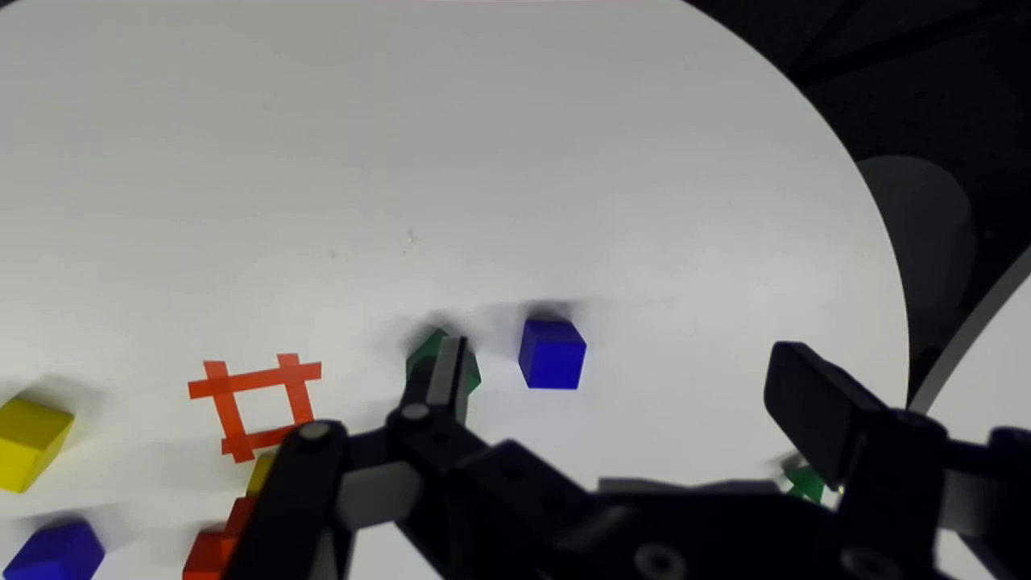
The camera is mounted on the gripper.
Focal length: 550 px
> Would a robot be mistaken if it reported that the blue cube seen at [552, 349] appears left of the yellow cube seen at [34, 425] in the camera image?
Yes
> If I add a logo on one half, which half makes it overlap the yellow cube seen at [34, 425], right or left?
Left
